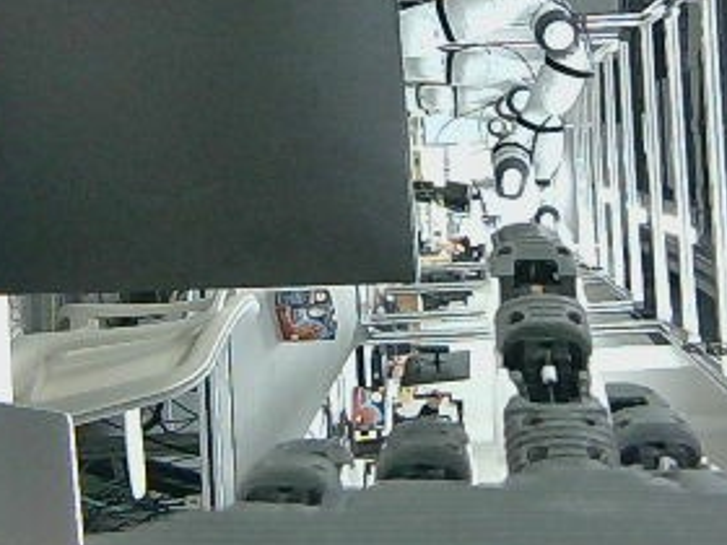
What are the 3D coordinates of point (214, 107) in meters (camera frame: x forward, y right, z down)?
(0.665, -0.082, -0.091)

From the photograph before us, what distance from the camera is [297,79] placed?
25.68 inches

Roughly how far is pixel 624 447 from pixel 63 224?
56.3 cm

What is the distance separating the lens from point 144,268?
0.726 m

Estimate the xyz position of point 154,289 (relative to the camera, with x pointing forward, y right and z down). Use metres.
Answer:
(0.734, -0.125, 0.009)

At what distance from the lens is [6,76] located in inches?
26.50

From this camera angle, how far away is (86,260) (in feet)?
2.384

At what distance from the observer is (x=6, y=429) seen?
812mm

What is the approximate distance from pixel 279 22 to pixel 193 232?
140 millimetres

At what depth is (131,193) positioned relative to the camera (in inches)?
27.50

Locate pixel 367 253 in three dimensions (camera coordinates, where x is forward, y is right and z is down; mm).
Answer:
(704, 2, -12)

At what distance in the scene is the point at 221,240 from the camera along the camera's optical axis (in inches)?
27.83

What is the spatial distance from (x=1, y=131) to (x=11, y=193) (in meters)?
0.039

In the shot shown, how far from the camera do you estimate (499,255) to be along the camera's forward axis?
248 millimetres

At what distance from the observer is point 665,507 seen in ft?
0.342
